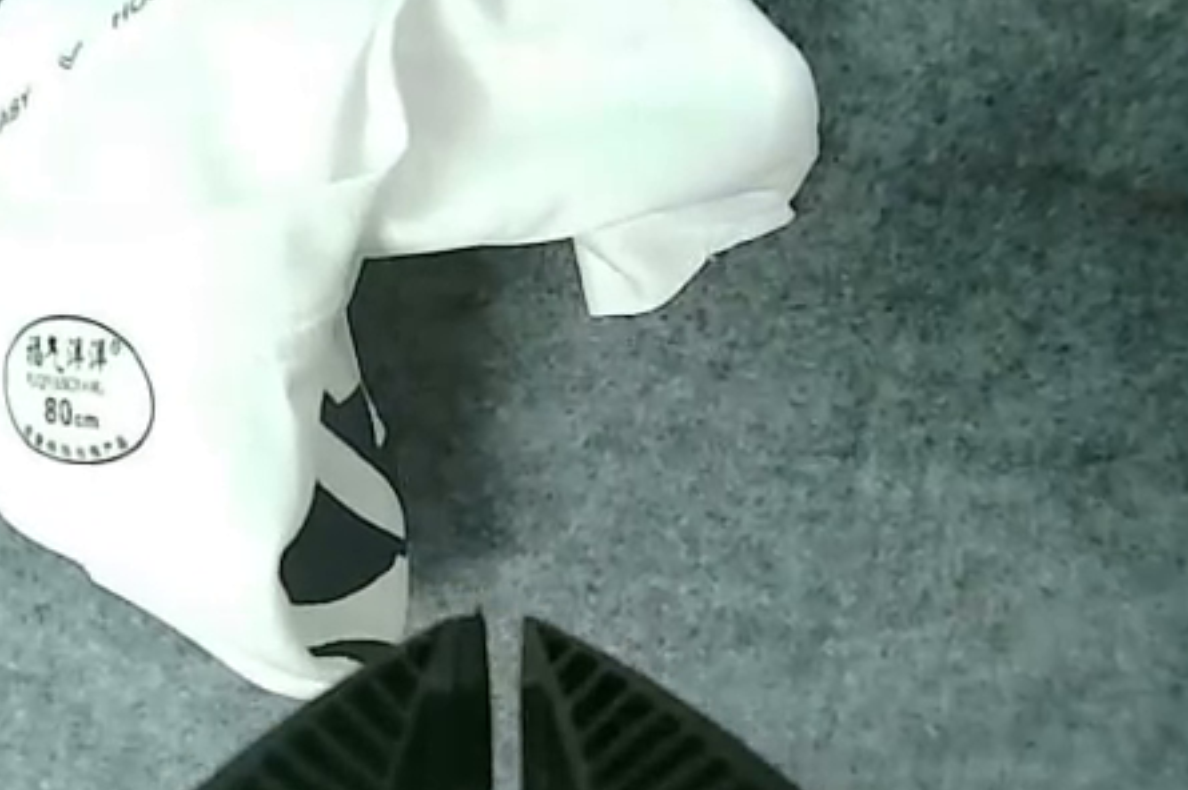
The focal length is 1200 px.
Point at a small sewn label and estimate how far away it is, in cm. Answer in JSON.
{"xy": [76, 388], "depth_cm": 17.3}
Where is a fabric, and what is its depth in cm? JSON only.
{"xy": [297, 44], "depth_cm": 16.8}
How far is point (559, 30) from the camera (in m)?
0.185
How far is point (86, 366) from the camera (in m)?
0.172
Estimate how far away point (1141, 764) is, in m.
0.229
